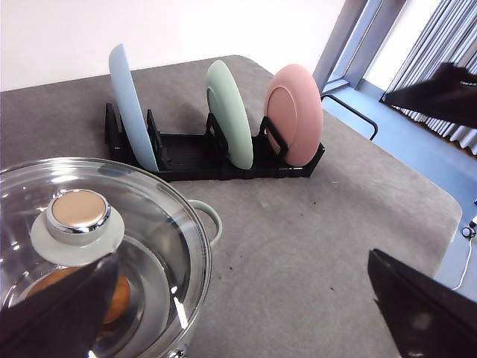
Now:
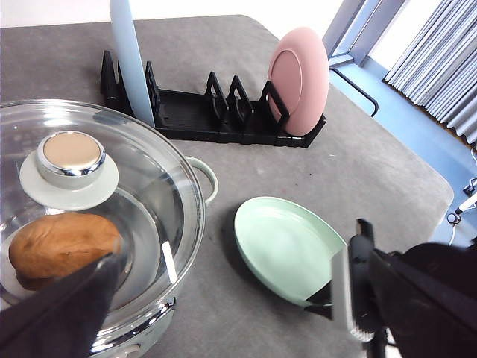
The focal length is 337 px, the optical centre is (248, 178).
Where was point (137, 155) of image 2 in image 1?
[142, 202]
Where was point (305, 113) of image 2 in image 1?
[303, 144]
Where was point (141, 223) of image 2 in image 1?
[149, 269]
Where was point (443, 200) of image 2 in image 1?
[451, 217]
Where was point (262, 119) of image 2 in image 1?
[262, 153]
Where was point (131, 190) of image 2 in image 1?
[138, 237]
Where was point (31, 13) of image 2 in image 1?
[36, 73]
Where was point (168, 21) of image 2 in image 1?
[166, 68]
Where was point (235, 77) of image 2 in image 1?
hidden
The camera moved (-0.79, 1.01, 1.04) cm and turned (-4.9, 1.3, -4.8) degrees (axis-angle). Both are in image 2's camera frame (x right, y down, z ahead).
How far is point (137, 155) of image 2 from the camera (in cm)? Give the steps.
Same point in image 1: (142, 202)
Lens distortion: small
With the camera's turn undone = (142, 202) rotated by (4.9, -1.3, 4.8) degrees = (133, 164)
Parallax in y = 164 - 155 = 9 px, too small to triangulate
Depth ≈ 39.1 cm
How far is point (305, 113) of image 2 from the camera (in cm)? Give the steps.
Same point in image 1: (303, 144)
Lens distortion: small
With the camera's turn undone = (303, 144) rotated by (4.9, -1.3, 4.8) degrees = (300, 119)
Parallax in y = 119 - 113 = 6 px, too small to triangulate
Depth ≈ 62.0 cm
